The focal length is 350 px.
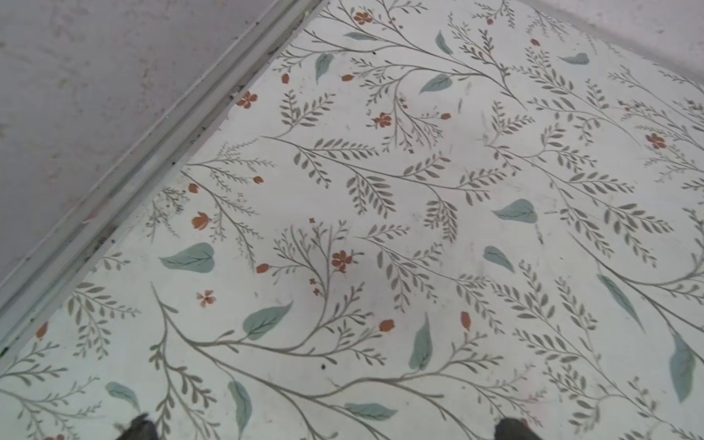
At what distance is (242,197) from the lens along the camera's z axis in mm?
242

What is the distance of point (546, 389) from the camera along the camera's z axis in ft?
0.70

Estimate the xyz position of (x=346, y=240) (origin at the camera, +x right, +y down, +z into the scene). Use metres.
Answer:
(-0.005, 0.013, 0.237)

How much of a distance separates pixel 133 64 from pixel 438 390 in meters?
0.30

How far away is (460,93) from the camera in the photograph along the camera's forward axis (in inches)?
11.97

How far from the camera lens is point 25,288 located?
0.21 m

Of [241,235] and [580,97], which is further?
[580,97]

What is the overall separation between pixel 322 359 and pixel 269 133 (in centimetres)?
15.7

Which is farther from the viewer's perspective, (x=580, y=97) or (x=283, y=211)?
(x=580, y=97)

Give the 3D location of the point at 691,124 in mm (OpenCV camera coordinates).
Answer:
(281, -73, 316)

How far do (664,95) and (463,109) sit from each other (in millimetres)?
182

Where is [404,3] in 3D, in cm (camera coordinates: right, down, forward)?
(4.7, -18.8, 34.4)

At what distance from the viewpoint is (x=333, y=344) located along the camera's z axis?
0.21 meters

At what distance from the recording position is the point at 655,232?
0.27 m

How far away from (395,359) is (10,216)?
0.27 meters

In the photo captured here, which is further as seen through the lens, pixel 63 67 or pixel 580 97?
pixel 580 97

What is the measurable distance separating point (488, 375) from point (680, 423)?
0.11m

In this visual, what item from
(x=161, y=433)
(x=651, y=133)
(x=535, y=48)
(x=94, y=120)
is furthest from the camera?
(x=535, y=48)

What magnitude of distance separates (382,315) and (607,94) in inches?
10.71

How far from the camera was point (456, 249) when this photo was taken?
0.24 metres

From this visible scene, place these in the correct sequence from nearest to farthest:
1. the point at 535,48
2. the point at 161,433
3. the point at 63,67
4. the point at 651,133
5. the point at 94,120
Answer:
the point at 161,433 → the point at 63,67 → the point at 94,120 → the point at 651,133 → the point at 535,48

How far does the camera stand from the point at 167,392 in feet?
0.61

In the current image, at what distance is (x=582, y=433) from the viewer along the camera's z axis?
0.20 meters
